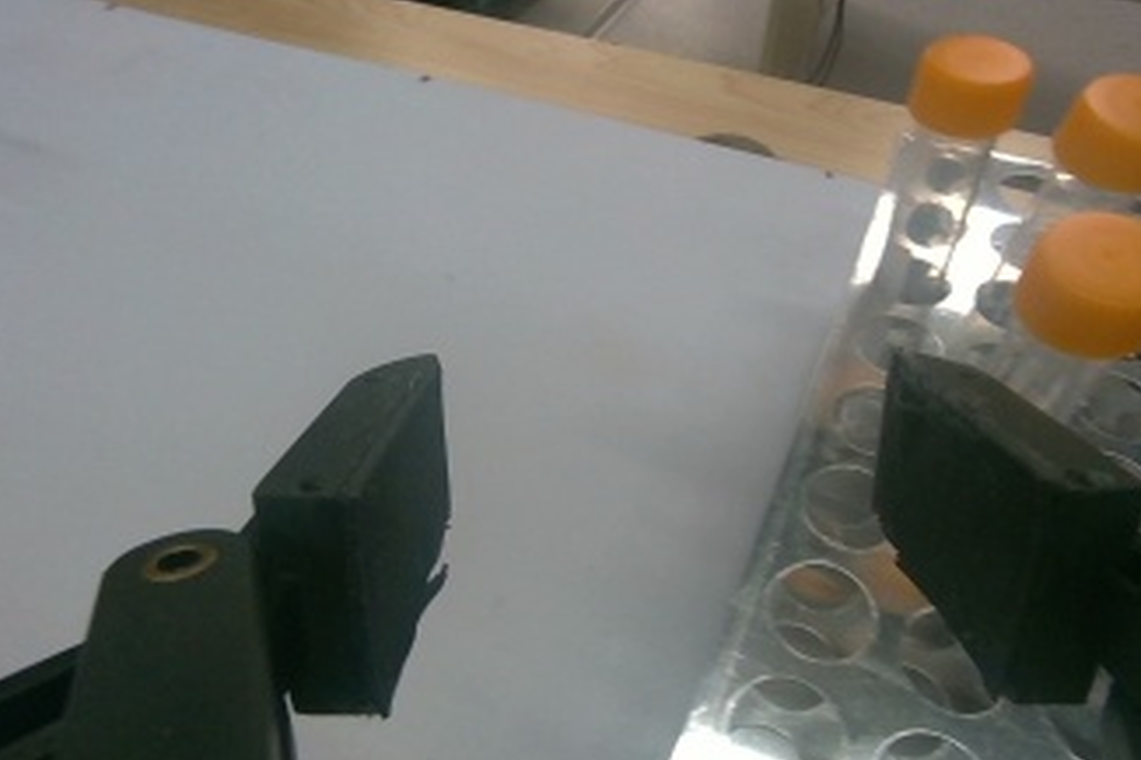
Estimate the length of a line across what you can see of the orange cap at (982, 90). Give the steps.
True size ≈ 2.1 cm
Opposite edges: (917, 68), (1023, 104)
Size in the image = √((1023 - 917)² + (104 - 68)²) = 112 px
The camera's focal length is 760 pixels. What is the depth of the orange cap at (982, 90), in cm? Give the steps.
Distance = focal length × true size / size in the image = 760 × 2.1 / 112 = 14.2 cm
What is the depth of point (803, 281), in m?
0.290
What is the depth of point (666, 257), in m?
0.298
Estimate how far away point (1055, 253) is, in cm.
11.1
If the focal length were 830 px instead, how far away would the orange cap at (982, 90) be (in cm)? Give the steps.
Distance = focal length × true size / size in the image = 830 × 2.1 / 112 = 15.6 cm
